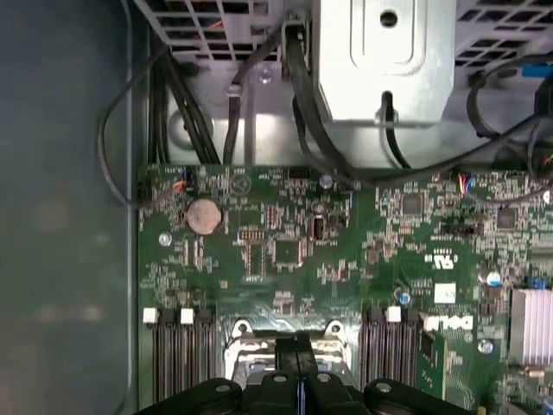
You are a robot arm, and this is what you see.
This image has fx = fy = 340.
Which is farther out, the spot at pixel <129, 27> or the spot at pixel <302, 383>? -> The spot at pixel <129, 27>.
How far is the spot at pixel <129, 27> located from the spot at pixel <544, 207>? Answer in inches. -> 10.4 inches.
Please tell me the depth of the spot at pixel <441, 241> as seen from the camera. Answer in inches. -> 8.1 inches.
